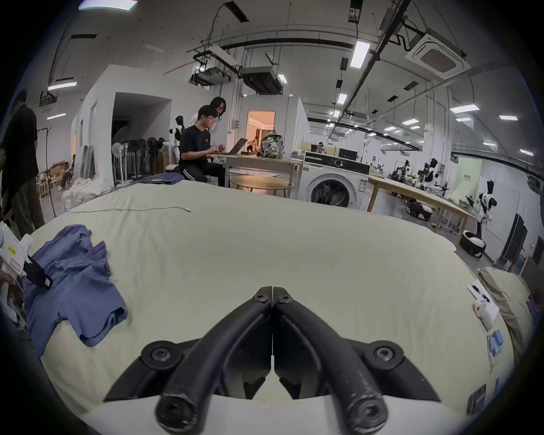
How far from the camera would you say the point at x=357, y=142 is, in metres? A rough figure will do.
6.6 m.
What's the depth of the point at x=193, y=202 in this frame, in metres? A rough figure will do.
0.7 m.
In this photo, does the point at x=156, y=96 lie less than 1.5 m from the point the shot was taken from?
No.
